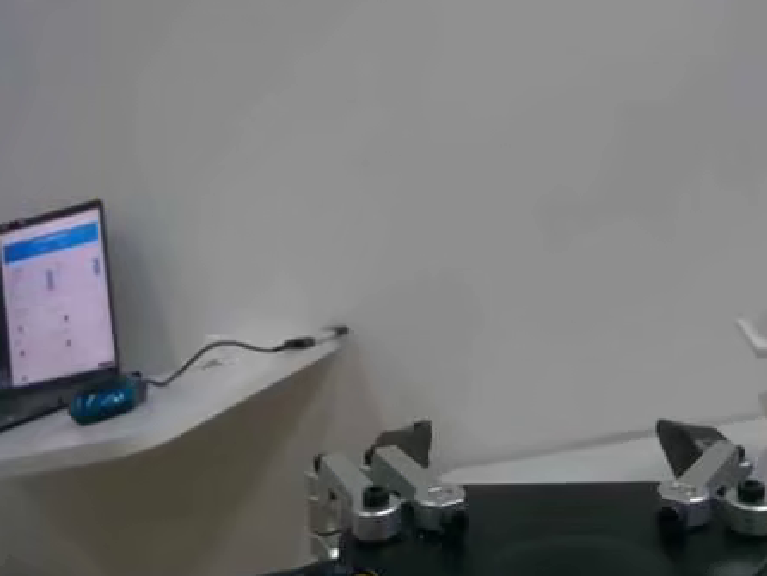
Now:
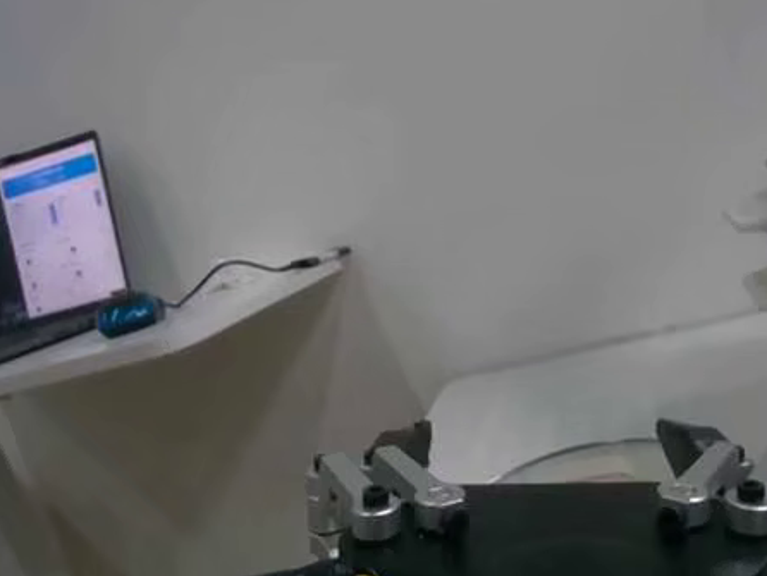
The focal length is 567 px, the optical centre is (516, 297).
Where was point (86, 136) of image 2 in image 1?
[91, 205]
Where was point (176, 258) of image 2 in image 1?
[170, 330]
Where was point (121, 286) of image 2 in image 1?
[109, 358]
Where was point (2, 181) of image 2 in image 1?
[4, 245]
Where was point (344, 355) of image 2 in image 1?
[336, 438]
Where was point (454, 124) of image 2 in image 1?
[461, 207]
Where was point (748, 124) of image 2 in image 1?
[763, 218]
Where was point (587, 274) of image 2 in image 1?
[592, 365]
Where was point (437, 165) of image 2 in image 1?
[441, 248]
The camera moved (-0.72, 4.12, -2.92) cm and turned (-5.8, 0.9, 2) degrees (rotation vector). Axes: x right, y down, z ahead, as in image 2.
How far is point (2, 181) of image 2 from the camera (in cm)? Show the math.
In image 1: (4, 245)
Lens distortion: small
With the camera's turn undone = (4, 245) rotated by (5.8, -0.9, -2) degrees = (-22, 204)
Shift in x = -22 - 2 = -24 px
Pixels from centre = -22 - 516 = -538 px
Depth = (focal length * move right - pixels from centre * move ahead) / shift = (567 * (-0.72) - (-538) * (-2.92)) / (-24) = (-408.24 - 1570.96) / (-24) = -1979.2 / (-24) = 82.5 cm
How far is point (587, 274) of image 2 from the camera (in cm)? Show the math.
In image 1: (592, 365)
Lens distortion: small
With the camera's turn undone = (592, 365) rotated by (5.8, -0.9, -2) degrees = (584, 305)
Shift in y = 305 - 274 = 31 px
Pixels from centre = 305 - 297 = 8 px
Depth = (focal length * move down - pixels from centre * move ahead) / shift = (567 * 4.12 - 8 * (-2.92)) / 31 = (2336.04 - (-23.36)) / 31 = 2359.4 / 31 = 76.1 cm
